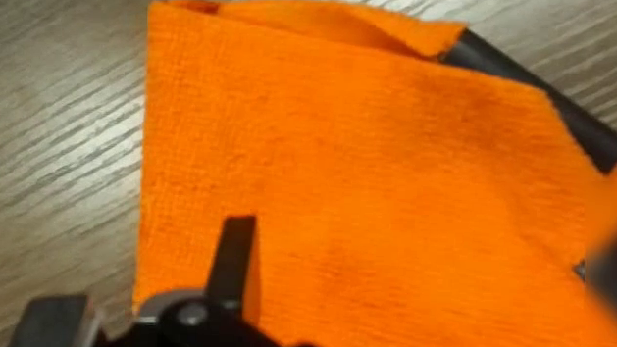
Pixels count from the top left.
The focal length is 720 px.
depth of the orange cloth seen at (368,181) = 0.209 meters
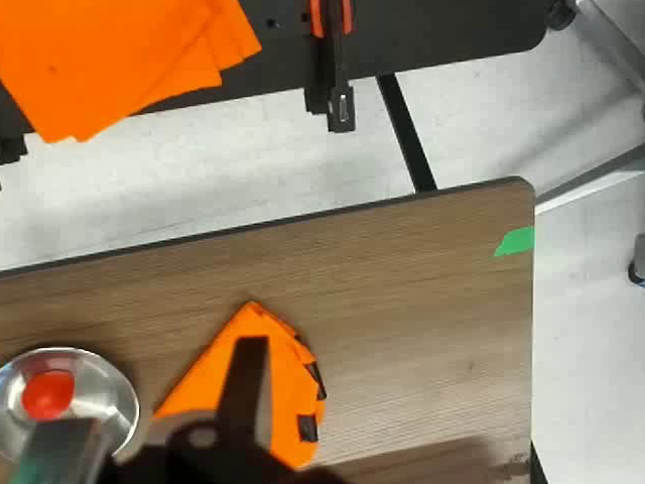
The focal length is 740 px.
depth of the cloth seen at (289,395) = 0.728 meters
